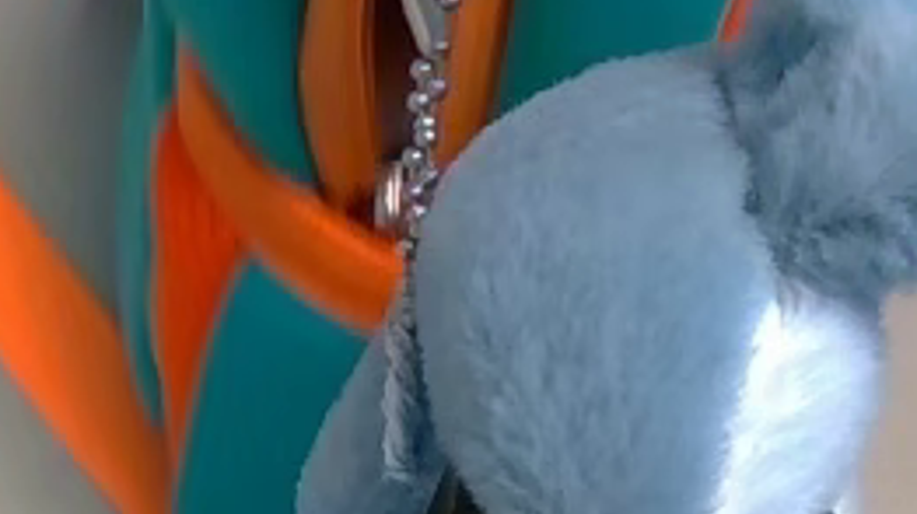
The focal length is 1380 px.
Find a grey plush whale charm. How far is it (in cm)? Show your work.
Location: (659, 263)
Opposite edges: (429, 220), (849, 486)
Size in the image = sqrt((849 - 429)**2 + (486 - 220)**2) = 497 px
Actual size ~ 3.6 cm
Distance from the camera = focal length * actual size / size in the image = 1380 * 3.6 / 497 = 10.0 cm
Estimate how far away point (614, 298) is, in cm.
9.3
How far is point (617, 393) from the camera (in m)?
0.09
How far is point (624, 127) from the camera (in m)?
0.10
